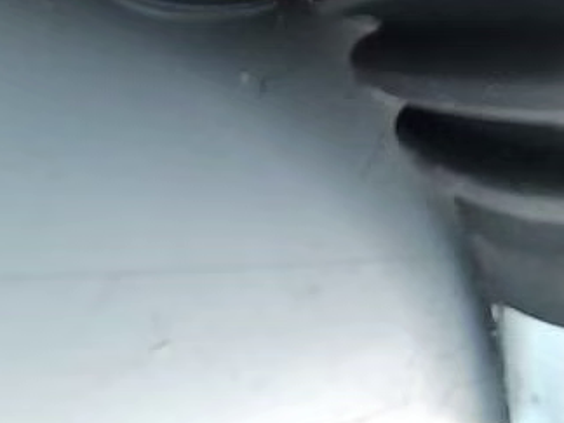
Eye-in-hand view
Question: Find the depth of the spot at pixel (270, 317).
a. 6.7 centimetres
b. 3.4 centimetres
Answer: a

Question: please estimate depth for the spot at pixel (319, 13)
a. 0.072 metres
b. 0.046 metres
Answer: a

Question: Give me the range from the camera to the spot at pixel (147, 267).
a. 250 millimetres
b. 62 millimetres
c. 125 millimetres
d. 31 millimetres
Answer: b

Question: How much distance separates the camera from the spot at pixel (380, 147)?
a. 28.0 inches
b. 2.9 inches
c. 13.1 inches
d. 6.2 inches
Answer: b

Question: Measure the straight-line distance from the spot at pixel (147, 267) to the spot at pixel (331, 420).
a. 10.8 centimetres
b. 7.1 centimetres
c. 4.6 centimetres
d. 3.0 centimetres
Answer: d

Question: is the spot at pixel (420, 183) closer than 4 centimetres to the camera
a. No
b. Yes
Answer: a

